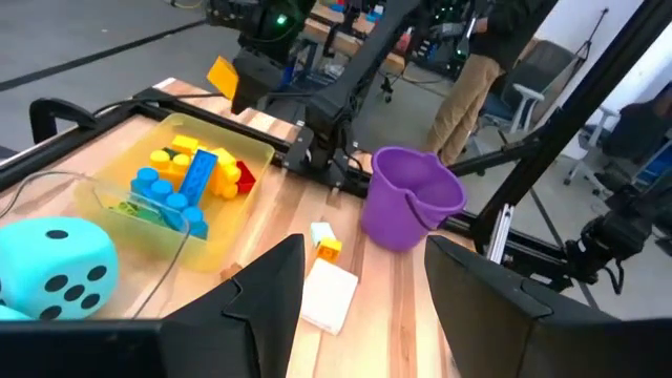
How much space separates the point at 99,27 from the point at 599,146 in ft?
15.531

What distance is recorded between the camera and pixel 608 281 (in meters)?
2.353

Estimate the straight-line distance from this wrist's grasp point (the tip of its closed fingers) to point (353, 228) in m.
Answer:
0.501

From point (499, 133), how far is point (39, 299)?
3983 millimetres

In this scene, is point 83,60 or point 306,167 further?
point 83,60

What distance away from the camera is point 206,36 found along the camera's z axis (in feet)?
10.894

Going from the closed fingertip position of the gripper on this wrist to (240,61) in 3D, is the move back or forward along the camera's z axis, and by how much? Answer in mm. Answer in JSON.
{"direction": "forward", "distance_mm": 266}

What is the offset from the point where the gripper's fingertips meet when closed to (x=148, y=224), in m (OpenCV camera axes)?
(-0.229, 0.018, 0.281)

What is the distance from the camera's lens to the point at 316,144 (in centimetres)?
65.1

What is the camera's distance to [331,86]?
601 millimetres

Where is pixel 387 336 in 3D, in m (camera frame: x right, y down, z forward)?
(0.067, 0.195, 0.459)

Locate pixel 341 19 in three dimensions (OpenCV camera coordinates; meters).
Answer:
(0.020, -0.966, 1.891)

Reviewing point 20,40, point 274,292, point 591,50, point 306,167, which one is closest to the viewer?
point 274,292

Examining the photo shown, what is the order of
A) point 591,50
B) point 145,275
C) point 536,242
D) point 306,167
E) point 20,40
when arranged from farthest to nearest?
point 591,50 → point 20,40 → point 536,242 → point 306,167 → point 145,275

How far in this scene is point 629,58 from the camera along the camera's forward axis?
48.1cm

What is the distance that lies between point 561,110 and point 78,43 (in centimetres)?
305.0

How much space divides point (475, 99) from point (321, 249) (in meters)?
1.852

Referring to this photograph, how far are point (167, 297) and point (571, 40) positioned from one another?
412.0 centimetres

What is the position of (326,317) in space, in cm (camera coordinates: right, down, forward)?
(-1.5, 15.9, 43.1)

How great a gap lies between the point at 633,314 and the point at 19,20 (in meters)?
4.589

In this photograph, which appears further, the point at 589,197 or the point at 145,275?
the point at 589,197

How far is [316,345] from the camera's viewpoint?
41.5 centimetres

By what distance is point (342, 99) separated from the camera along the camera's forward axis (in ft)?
1.938

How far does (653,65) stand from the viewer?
3.119 metres

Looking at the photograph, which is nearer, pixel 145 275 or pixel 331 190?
pixel 145 275

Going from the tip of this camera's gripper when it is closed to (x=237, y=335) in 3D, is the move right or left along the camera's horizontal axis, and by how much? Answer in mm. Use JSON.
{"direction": "left", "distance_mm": 26}

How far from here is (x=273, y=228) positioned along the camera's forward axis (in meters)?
0.544
